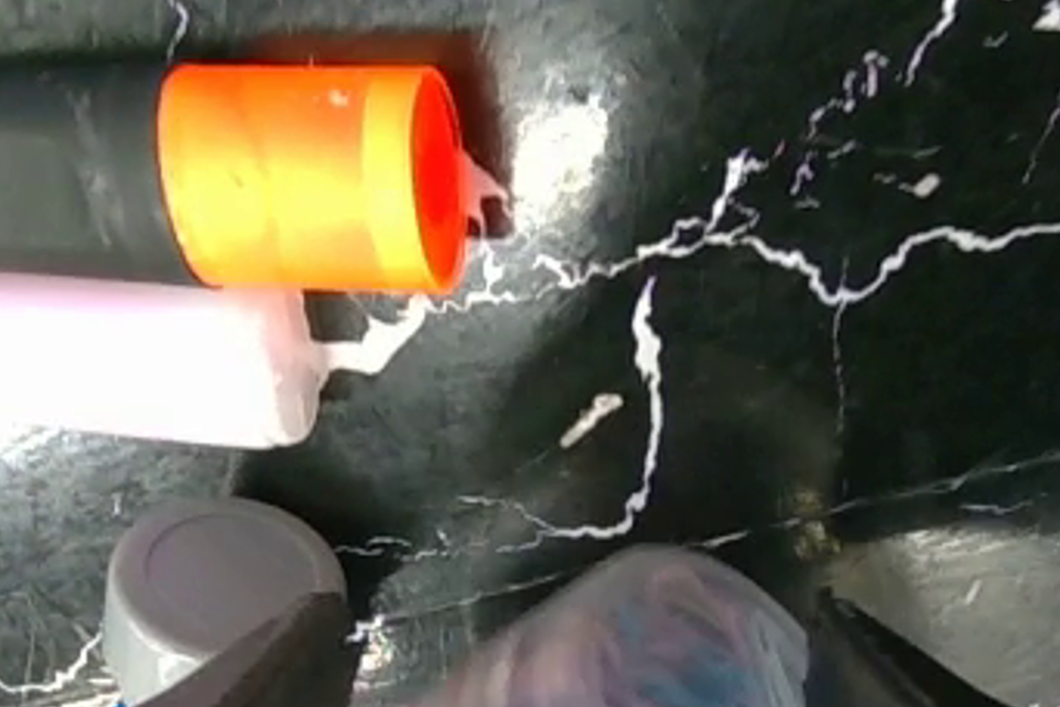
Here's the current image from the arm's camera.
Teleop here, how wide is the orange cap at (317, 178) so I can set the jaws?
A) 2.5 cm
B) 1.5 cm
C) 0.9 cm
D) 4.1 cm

A

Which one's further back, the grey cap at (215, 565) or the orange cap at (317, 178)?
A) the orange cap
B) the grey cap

B

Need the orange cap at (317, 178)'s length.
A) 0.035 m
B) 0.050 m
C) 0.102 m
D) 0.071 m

A

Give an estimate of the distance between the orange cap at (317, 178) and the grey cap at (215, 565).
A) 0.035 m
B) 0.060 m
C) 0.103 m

B

